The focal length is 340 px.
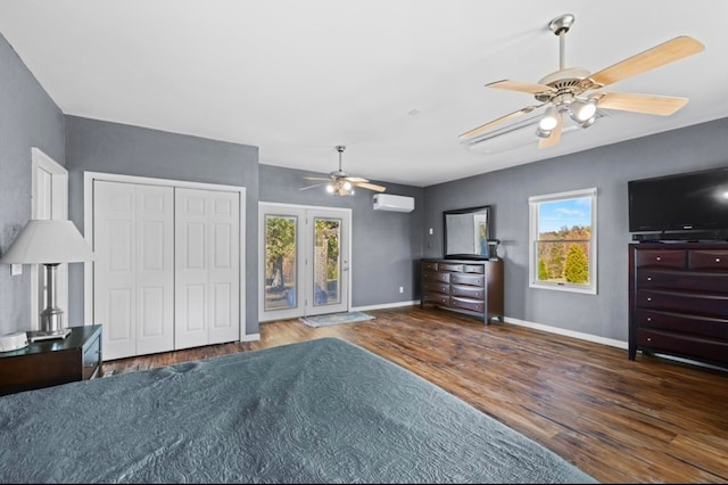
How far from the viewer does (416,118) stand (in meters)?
3.29

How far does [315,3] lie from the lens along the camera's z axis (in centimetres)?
176

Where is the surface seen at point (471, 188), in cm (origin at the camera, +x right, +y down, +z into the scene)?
(187, -94, 583)

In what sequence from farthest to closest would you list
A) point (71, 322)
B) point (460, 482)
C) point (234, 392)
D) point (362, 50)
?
point (71, 322)
point (362, 50)
point (234, 392)
point (460, 482)

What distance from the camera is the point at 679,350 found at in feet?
10.3

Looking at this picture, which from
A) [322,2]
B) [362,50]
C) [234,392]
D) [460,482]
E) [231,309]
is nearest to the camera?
[460,482]

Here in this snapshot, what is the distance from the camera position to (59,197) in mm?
3098

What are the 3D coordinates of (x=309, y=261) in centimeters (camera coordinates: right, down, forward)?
(-90, 31, 559)

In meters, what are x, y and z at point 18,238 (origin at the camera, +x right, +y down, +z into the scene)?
(-2.13, -0.02, 2.06)

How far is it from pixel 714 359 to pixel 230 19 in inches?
180

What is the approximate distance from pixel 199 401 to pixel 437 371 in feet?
7.86

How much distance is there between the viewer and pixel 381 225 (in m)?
6.36

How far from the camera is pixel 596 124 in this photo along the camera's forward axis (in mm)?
3412

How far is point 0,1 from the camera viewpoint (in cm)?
174

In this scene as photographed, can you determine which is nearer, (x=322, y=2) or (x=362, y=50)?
(x=322, y=2)

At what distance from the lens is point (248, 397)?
128 centimetres

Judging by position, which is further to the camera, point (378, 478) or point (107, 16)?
point (107, 16)

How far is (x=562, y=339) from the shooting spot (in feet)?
13.9

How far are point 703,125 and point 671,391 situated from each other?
2.61m

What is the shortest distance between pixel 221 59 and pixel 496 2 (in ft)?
5.72

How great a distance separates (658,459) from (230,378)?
7.53 feet

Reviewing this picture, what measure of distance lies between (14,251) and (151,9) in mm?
1628

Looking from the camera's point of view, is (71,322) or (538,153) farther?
(538,153)
